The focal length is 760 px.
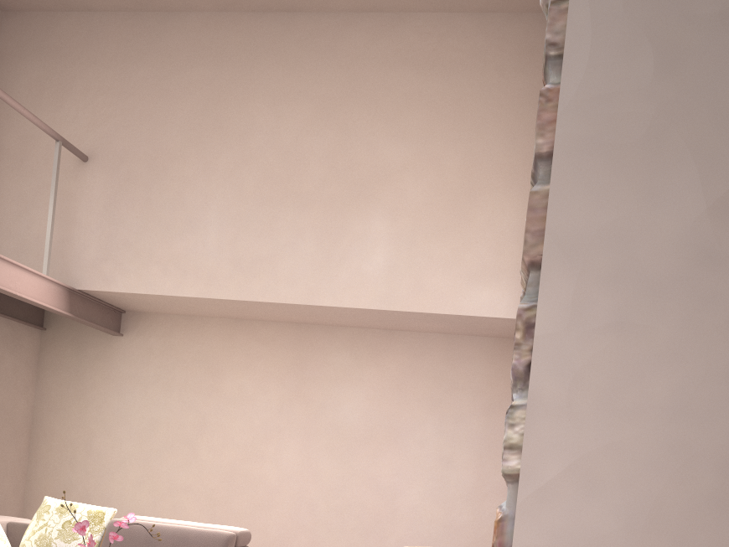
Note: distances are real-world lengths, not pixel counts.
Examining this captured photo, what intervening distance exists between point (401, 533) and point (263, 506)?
1123mm

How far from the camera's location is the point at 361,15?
588 cm

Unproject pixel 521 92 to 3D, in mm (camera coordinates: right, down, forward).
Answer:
(1045, -1151, 5499)

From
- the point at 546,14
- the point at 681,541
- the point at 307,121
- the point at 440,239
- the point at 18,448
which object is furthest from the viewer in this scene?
the point at 18,448

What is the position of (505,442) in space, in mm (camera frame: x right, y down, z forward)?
(101, 117, 530)

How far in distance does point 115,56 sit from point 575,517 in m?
6.25

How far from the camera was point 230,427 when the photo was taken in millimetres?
5988

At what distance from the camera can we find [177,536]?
4247 millimetres

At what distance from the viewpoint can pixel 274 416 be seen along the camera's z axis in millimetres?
5939

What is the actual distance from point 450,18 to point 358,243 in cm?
161

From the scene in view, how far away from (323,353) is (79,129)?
238 cm

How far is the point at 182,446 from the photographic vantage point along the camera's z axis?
6025 millimetres

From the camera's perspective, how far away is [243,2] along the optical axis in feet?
19.6

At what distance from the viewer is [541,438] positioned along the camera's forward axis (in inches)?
19.7

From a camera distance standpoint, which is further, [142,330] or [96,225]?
[142,330]

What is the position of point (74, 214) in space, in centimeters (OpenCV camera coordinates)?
(-211, -40, 594)

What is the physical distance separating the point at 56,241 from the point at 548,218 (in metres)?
5.88

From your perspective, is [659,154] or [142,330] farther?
[142,330]

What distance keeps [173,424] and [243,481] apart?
75 cm

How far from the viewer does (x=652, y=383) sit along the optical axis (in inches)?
19.6

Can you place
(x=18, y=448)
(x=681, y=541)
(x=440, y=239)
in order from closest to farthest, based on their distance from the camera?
(x=681, y=541) → (x=440, y=239) → (x=18, y=448)

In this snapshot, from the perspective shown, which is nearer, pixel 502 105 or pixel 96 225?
pixel 502 105

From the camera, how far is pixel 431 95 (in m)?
5.62
